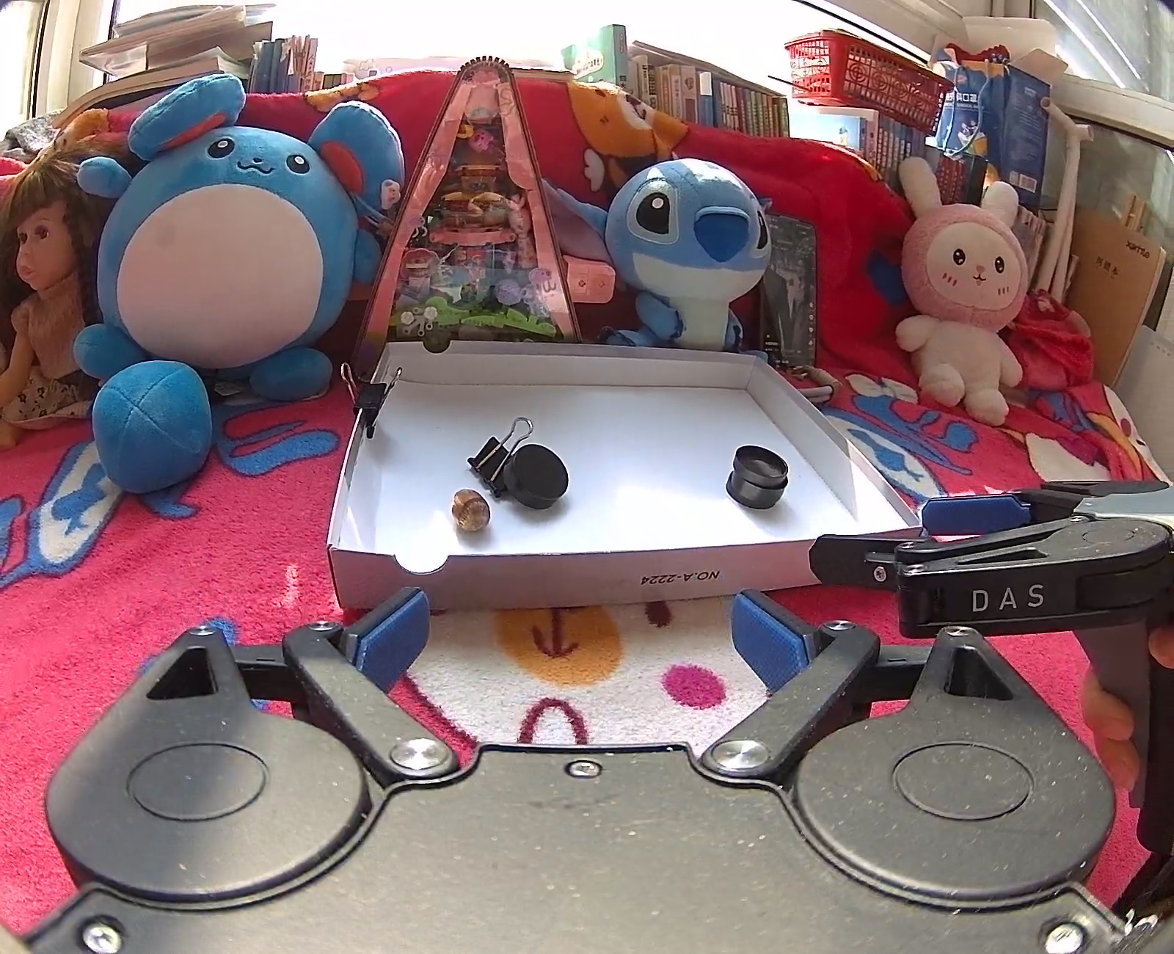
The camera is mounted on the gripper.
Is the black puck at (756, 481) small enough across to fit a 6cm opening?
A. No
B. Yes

B

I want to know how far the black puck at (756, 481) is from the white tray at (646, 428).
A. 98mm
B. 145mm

A

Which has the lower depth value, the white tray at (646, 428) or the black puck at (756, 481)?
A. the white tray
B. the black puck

B

